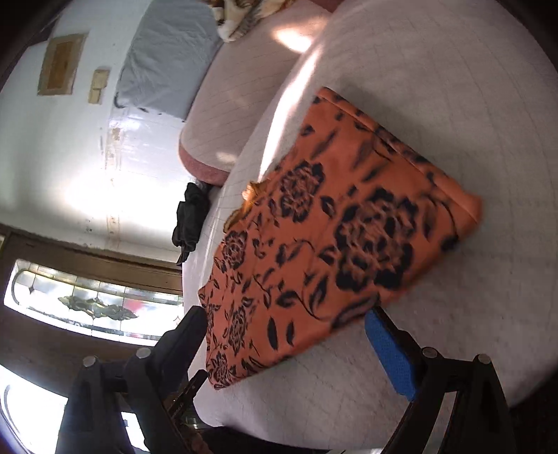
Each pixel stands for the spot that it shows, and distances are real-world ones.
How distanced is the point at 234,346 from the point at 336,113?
13.28 inches

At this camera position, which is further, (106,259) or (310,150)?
(106,259)

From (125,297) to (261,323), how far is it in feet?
4.219

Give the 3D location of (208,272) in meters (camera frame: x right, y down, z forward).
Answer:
(-0.189, 0.119, 0.543)

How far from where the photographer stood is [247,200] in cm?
39.3

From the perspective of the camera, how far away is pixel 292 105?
38.3 cm

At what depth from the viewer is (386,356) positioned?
0.076 m

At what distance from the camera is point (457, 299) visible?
0.094m

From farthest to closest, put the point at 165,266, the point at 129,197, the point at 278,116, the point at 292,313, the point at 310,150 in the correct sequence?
1. the point at 165,266
2. the point at 129,197
3. the point at 278,116
4. the point at 310,150
5. the point at 292,313

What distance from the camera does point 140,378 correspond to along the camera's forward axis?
0.049 metres

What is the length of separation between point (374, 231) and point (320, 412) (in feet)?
0.587

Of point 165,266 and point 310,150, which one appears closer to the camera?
point 310,150

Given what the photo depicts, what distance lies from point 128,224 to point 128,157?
0.497m

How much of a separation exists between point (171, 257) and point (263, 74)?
1305mm

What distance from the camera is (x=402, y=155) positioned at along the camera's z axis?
134mm

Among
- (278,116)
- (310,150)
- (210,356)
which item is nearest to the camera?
(310,150)

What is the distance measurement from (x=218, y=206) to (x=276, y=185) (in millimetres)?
394

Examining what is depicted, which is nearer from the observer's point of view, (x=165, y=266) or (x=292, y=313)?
(x=292, y=313)

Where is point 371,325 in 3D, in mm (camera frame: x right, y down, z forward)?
(47, 49, 94)

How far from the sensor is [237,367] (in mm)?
248

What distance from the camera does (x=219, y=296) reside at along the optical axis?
37.9 cm

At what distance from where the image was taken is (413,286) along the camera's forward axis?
0.409ft

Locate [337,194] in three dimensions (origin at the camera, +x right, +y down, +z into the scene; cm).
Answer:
(5.1, -2.9, 18.4)
